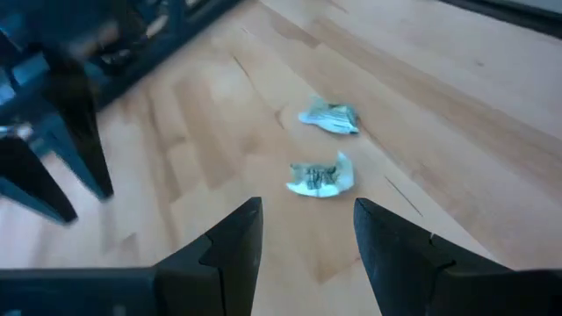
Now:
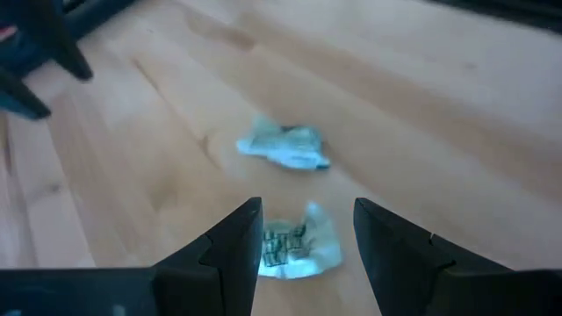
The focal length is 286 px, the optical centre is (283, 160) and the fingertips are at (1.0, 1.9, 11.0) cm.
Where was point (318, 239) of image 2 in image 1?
[342, 174]
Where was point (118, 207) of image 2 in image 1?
[221, 153]
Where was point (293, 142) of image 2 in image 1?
[335, 115]
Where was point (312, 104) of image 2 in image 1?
[354, 90]
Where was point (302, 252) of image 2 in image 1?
[331, 181]
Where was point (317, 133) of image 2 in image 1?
[352, 110]
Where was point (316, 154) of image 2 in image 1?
[350, 124]
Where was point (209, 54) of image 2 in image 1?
[285, 51]
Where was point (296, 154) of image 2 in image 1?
[336, 123]
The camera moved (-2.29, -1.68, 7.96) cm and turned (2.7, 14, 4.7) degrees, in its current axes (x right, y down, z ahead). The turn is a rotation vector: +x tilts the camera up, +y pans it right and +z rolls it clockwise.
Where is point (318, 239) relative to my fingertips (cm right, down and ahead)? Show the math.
In image 1: (342, 174)
Lens distortion: small
With the camera's turn undone = (342, 174) rotated by (-2.7, -14, -4.7) degrees = (273, 185)
Shift in y = 185 - 239 = -54 px
Pixels from centre = 185 - 160 = 25 px
Depth = (focal length * move down - pixels from centre * move ahead) / shift = (286 * (-1.68) - 25 * 7.96) / (-54) = (-480.48 - 199) / (-54) = -679.48 / (-54) = 12.6 cm
Right of the camera = (x - centre x) * depth / focal length = (318 - 283) * 12.6 / 286 = 1.5 cm
Down from the camera = (y - centre y) * depth / focal length = (239 - 160) * 12.6 / 286 = 3.5 cm
From the fingertips = (right, down, depth) - fingertips = (1.5, 3.5, 12.6) - (1.0, 1.9, 11.0) = (0.5, 1.6, 1.6) cm
Between the fingers? no
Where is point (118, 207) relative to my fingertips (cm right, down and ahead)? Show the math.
In image 1: (221, 153)
Lens distortion: small
With the camera's turn undone = (221, 153) rotated by (-2.7, -14, -4.7) degrees = (142, 175)
Shift in y = 175 - 207 = -32 px
Pixels from centre = 175 - 160 = 15 px
Depth = (focal length * move down - pixels from centre * move ahead) / shift = (286 * (-1.68) - 15 * 7.96) / (-32) = (-480.48 - 119.4) / (-32) = -599.88 / (-32) = 18.7 cm
Right of the camera = (x - centre x) * depth / focal length = (118 - 283) * 18.7 / 286 = -10.8 cm
Down from the camera = (y - centre y) * depth / focal length = (207 - 160) * 18.7 / 286 = 3.1 cm
From the fingertips = (right, down, depth) - fingertips = (-10.8, 3.1, 18.7) - (1.0, 1.9, 11.0) = (-11.8, 1.2, 7.7) cm
Between the fingers? no
